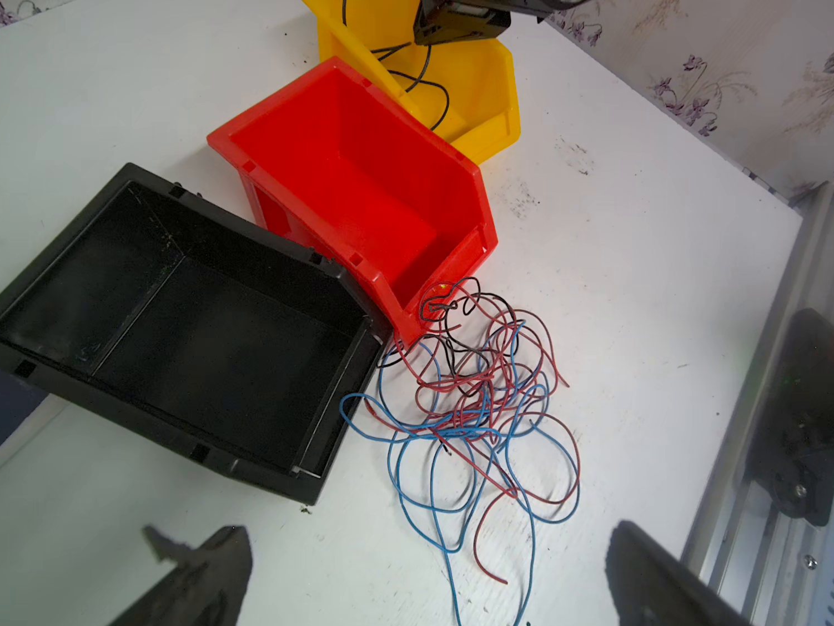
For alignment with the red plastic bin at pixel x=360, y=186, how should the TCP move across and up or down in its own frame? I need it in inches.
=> Move the gripper 2.4 in left and 1.7 in up.
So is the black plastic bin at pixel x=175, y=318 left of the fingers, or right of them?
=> Left, I think.
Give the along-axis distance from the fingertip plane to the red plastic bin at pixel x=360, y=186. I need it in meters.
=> Approximately 0.294 m.
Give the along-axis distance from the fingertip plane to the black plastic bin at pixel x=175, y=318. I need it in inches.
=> 7.0 in or so.
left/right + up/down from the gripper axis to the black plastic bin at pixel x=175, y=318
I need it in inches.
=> You'd move 7.1 in left and 1.0 in down.
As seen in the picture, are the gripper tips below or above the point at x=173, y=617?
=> In the picture, the gripper tips are above the point at x=173, y=617.
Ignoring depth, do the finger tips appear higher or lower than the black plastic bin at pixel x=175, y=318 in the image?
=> In the image, the finger tips appear lower than the black plastic bin at pixel x=175, y=318.
